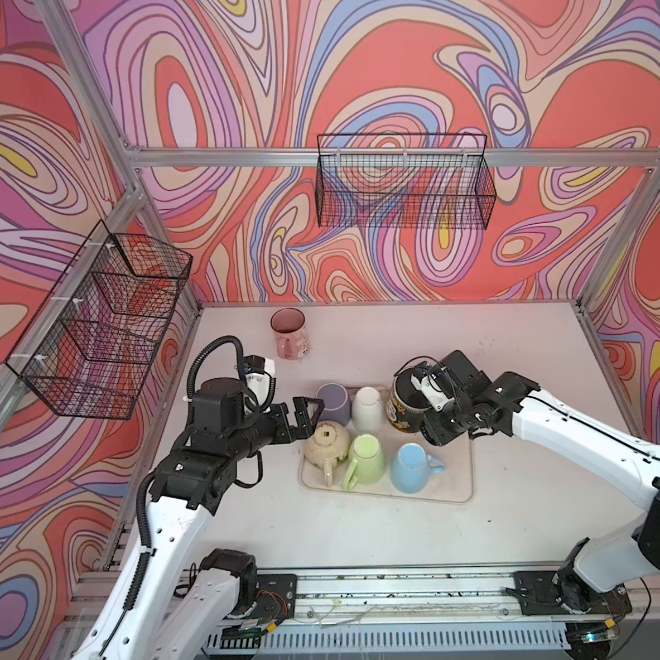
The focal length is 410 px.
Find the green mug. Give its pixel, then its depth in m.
(366, 463), 0.825 m
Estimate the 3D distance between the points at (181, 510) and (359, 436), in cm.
42.2
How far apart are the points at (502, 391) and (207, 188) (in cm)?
83.7
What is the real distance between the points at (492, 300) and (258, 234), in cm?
72.0
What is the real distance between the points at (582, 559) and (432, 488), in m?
0.317
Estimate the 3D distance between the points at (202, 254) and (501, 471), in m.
0.947
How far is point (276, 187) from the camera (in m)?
0.992
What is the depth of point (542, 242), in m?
1.121
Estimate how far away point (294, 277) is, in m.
1.202
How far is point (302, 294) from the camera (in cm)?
124.7
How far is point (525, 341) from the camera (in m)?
1.147
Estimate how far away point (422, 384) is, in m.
0.757
